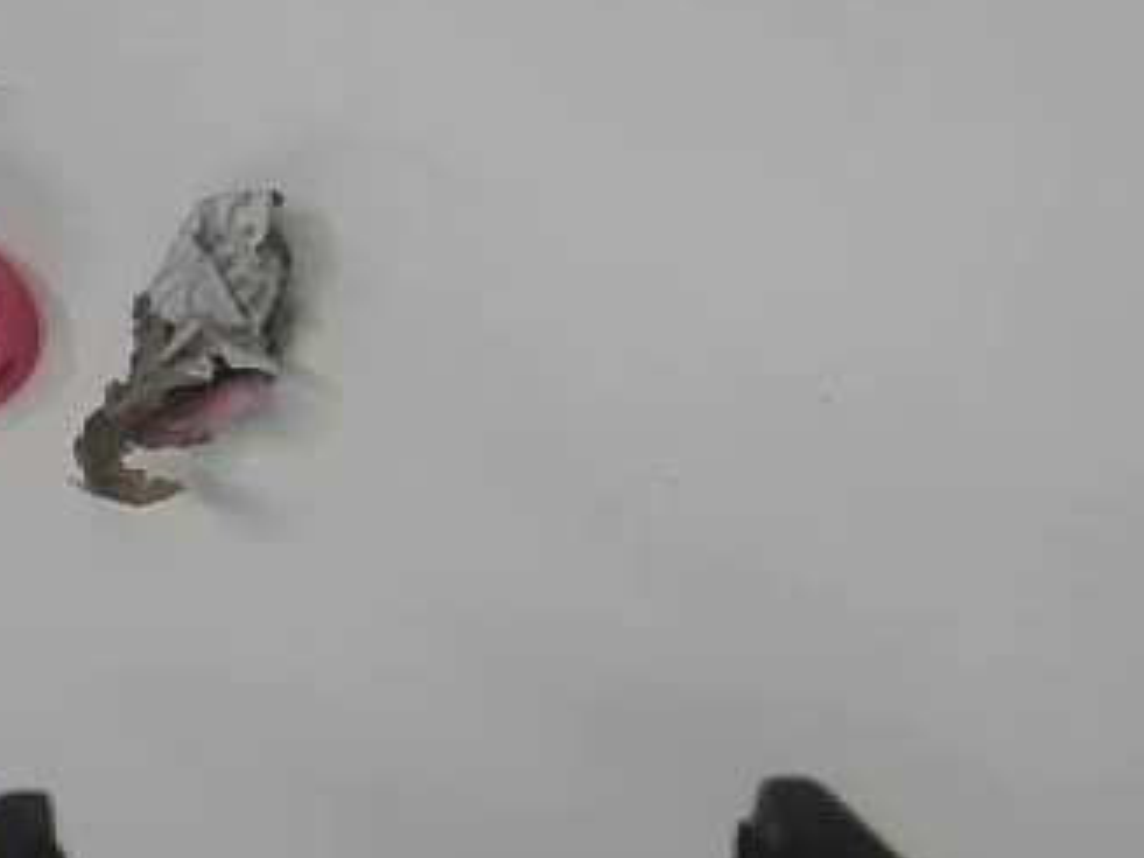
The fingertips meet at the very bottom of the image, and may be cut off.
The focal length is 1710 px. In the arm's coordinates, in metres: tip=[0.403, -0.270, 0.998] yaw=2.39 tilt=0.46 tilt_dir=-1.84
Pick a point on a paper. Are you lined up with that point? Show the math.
Paper: pixel (215, 306)
Going straight down, the gripper lands at: (617, 582)
Offset right in the picture ≈ -0.080 m
Offset up in the picture ≈ 0.054 m
Picture right, in the arm's axes = (cos(yaw), sin(yaw)) = (cos(2.39), sin(2.39)) = (-0.731, 0.683)
Picture up, in the arm's axes = (-sin(yaw), cos(yaw)) = (-0.683, -0.731)
Move = offset right × picture right + offset up × picture up = -0.080 × (-0.731, 0.683) + 0.054 × (-0.683, -0.731) = (0.022, -0.094) m
New position = tip + move = (0.403, -0.270) + (0.022, -0.094) = (0.425, -0.364) m
Length of the move = √(0.022² + (-0.094)²) = 0.097 m
Lined up (within 0.02 m)? 0.097 ≥ 0.02, so no
